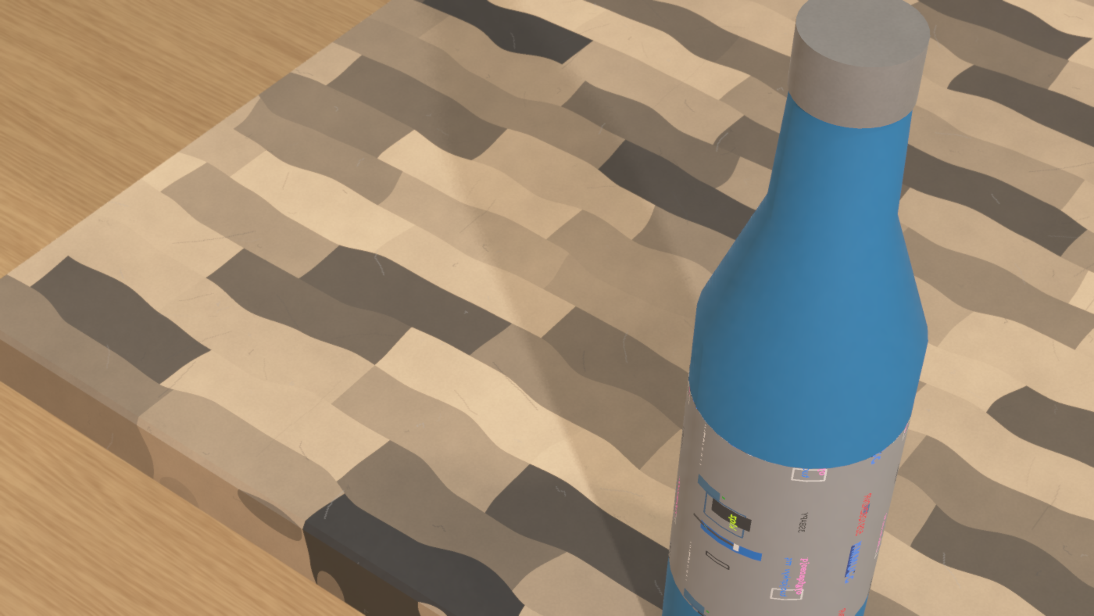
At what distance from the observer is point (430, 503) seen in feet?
2.027

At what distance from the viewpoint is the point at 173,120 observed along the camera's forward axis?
175.6cm

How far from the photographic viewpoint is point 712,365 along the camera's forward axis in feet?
1.563

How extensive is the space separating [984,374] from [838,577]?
6.90 inches

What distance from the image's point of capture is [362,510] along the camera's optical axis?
0.615 meters

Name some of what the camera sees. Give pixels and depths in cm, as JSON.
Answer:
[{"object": "bottle", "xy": [808, 341], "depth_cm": 45.7}]

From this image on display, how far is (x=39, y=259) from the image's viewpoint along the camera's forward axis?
27.44 inches

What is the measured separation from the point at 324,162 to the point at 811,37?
35.6 cm

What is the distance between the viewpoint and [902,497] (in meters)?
0.625

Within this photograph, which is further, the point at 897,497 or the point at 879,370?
the point at 897,497

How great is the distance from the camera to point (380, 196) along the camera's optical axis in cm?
72.7

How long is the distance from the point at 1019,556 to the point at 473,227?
23.8 cm

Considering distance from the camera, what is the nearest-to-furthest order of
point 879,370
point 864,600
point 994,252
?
point 879,370
point 864,600
point 994,252

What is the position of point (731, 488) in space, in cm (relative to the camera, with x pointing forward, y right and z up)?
(49.6, 4.9, -4.8)

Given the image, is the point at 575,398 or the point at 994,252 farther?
the point at 994,252

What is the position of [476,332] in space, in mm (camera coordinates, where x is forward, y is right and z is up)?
(675, -25, -9)

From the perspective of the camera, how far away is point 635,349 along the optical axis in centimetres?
67.1

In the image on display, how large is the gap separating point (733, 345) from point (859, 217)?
0.163 ft
